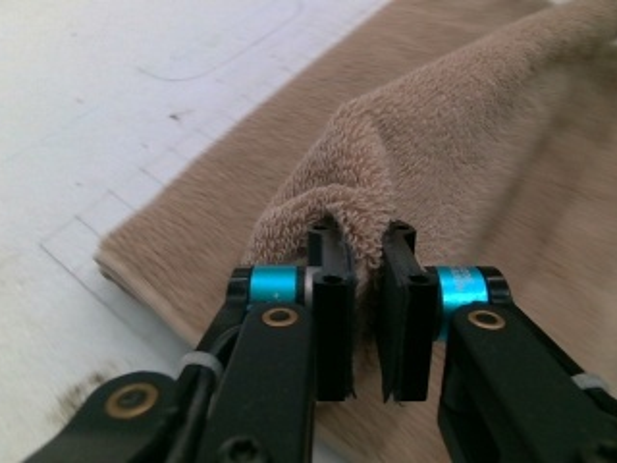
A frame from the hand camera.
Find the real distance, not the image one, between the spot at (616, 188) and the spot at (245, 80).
~22.3 centimetres
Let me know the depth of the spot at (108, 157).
~22.1 centimetres
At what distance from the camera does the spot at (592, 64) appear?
~26.1 centimetres
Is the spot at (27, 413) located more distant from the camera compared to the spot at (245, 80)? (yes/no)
No
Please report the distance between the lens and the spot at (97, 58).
~27.0 centimetres
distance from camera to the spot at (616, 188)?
~22.1 centimetres
